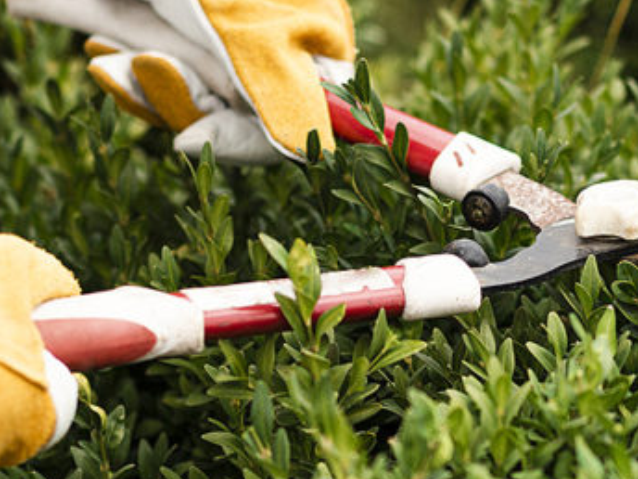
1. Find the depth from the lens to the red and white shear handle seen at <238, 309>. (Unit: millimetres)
It's roughly 890mm from the lens.
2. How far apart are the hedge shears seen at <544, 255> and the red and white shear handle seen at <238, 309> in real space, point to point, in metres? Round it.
Approximately 0.15m.
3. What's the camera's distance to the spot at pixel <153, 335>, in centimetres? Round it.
87cm, roughly.
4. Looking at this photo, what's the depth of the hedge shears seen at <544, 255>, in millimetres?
Close to 942mm.
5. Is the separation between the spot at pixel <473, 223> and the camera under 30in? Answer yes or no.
No.
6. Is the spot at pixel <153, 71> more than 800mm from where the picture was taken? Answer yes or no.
Yes.
